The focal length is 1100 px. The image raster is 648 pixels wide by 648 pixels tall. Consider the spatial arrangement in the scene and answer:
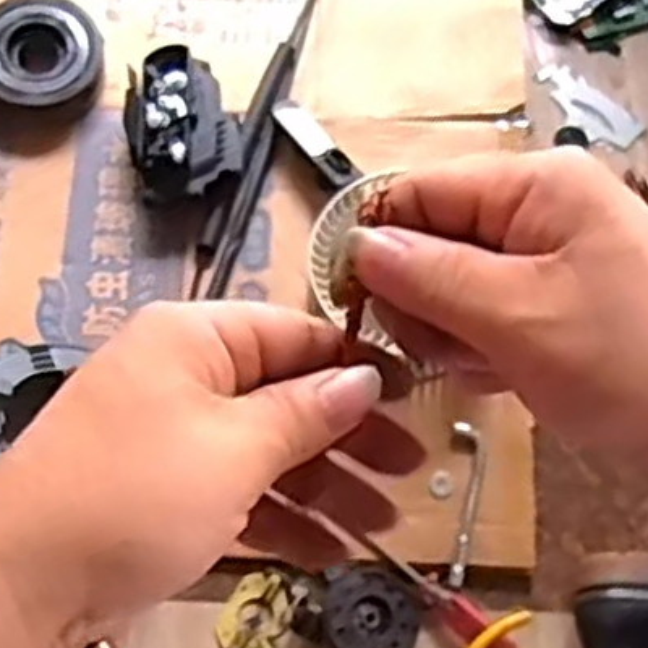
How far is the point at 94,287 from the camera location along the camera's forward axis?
86.3 centimetres

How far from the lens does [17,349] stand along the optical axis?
801 mm

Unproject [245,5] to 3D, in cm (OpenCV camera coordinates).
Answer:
(-6.9, -27.8, 97.9)

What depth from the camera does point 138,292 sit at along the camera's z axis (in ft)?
2.828

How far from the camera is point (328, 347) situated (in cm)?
32.5

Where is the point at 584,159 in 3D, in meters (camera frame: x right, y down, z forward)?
(0.072, -0.045, 0.311)

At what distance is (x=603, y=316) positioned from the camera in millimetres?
291

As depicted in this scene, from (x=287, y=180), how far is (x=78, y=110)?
18.4cm

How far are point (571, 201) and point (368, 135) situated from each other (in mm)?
628

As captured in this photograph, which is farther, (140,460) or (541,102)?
(541,102)

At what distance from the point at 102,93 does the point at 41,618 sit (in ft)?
2.342

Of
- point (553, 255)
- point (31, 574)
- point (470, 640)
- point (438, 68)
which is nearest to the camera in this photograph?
point (31, 574)

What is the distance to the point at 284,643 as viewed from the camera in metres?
0.772

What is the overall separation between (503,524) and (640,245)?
1.793ft

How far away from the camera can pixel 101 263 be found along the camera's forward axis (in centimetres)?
86.9

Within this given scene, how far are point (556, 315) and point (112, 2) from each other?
0.775 meters

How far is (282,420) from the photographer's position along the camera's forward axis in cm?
30.4

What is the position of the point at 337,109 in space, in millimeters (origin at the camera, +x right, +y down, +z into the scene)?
(11, -180, 943)

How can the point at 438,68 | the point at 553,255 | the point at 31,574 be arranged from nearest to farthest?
the point at 31,574 → the point at 553,255 → the point at 438,68

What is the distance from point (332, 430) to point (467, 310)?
0.051 m

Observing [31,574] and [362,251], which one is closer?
[31,574]

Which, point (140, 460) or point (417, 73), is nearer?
point (140, 460)

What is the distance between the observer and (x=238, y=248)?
88.3cm
